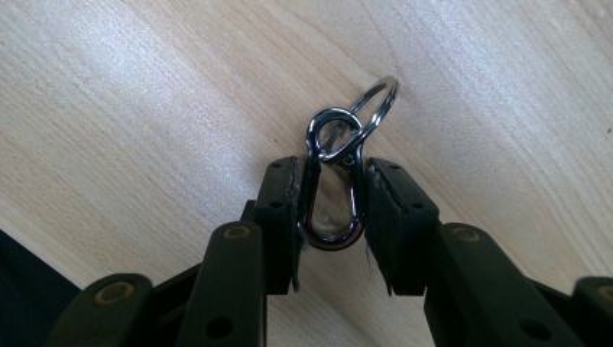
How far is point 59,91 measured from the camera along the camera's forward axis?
0.10 m

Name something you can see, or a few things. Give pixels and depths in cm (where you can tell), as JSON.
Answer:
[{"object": "pale wooden table", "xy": [130, 109], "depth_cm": 10.3}, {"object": "thin key ring", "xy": [380, 99]}]

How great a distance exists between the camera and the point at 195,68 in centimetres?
10.1

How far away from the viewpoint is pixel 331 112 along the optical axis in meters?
0.10

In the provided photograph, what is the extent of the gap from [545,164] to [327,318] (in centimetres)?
9.7

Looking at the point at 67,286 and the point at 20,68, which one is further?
the point at 67,286

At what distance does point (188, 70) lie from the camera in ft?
0.33

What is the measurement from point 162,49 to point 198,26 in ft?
0.04

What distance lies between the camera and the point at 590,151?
10.7 cm

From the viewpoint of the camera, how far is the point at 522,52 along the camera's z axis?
9.9 centimetres

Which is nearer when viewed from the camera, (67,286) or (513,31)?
(513,31)

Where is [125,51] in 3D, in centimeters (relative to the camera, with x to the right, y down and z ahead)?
(-5.8, -3.9, 9.9)

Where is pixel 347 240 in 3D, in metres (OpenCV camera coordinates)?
(0.015, 0.024, 0.110)

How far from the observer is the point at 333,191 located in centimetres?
9.3

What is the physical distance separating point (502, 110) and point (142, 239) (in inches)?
5.24

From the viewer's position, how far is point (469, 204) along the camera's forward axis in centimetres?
11.1
